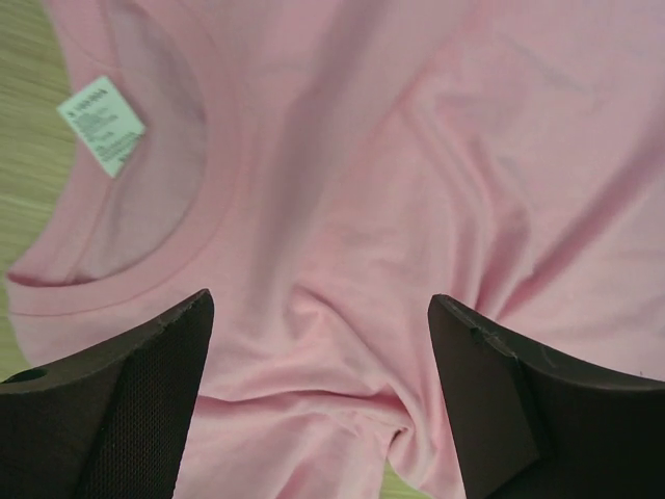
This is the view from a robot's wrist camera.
If the gripper's fingertips can go 20 cm, is the pink cloth at [347, 160] too far away to reach in a straight line?
Answer: Nope
Horizontal direction for moving the white size label to the pink cloth at [347, 160]? (left/right)
Answer: right
After a forward step of 30 cm, would the gripper's fingertips sit beyond the white size label?
Answer: Yep
